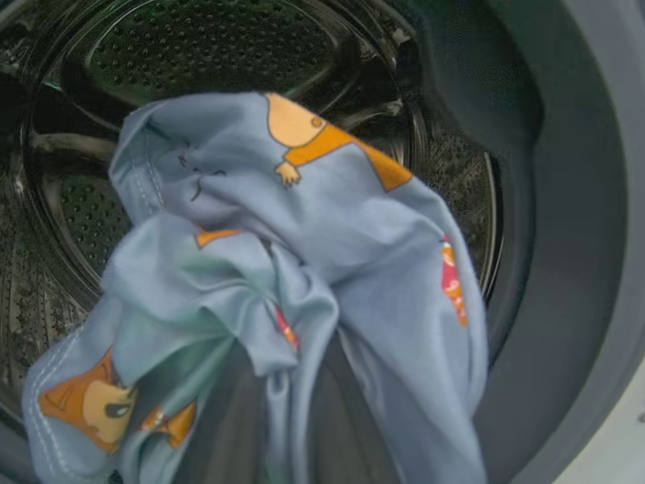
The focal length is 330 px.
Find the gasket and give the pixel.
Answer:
(571, 201)

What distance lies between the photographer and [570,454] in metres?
0.144

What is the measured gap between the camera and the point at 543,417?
6.08 inches

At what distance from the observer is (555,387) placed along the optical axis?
15.4cm

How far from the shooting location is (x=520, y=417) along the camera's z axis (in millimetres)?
168
